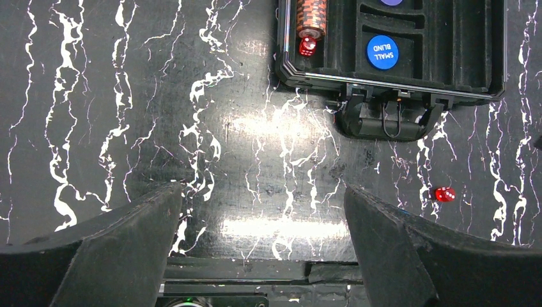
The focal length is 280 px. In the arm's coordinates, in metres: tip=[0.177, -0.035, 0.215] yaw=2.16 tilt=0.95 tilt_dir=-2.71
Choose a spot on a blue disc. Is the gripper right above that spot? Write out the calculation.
Blue disc: pixel (383, 50)
Where the gripper would land: (230, 178)
Error right in the image ≈ 0.211 m
Error up in the image ≈ 0.177 m
Image right, in the arm's axes = (cos(yaw), sin(yaw)) = (cos(2.16), sin(2.16)) = (-0.556, 0.831)
Image up, in the arm's axes = (-sin(yaw), cos(yaw)) = (-0.831, -0.556)
Move = error right · image right + error up · image up = 0.211 · (-0.556, 0.831) + 0.177 · (-0.831, -0.556) = (-0.264, 0.077) m
New position = tip + move = (0.177, -0.035) + (-0.264, 0.077) = (-0.087, 0.042) m
Length of the move = √((-0.264)² + 0.077²) = 0.275 m
Lined up (within 0.02 m)? 0.275 ≥ 0.02, so no
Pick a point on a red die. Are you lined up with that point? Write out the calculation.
Red die: pixel (445, 193)
Where the gripper would land: (230, 178)
Error right in the image ≈ 0.305 m
Error up in the image ≈ -0.023 m
Image right, in the arm's axes = (cos(yaw), sin(yaw)) = (cos(2.16), sin(2.16)) = (-0.556, 0.831)
Image up, in the arm's axes = (-sin(yaw), cos(yaw)) = (-0.831, -0.556)
Move = error right · image right + error up · image up = 0.305 · (-0.556, 0.831) + (-0.023) · (-0.831, -0.556) = (-0.150, 0.266) m
New position = tip + move = (0.177, -0.035) + (-0.150, 0.266) = (0.027, 0.231) m
Length of the move = √((-0.150)² + 0.266²) = 0.305 m
Lined up (within 0.02 m)? 0.305 ≥ 0.02, so no
